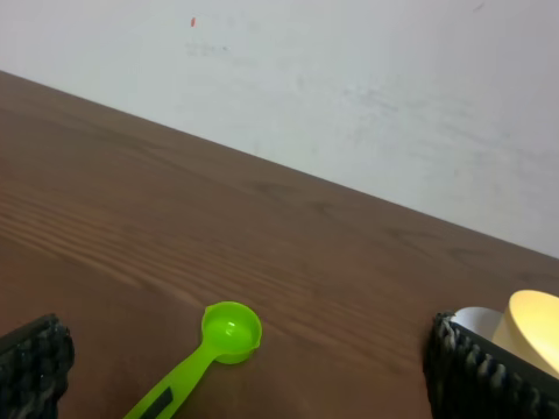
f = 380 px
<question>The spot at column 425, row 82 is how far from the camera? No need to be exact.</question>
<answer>55 cm</answer>
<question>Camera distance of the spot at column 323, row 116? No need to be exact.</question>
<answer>59 cm</answer>
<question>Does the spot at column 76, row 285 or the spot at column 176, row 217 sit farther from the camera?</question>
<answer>the spot at column 176, row 217</answer>
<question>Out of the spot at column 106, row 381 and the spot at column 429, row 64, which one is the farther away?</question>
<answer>the spot at column 429, row 64</answer>
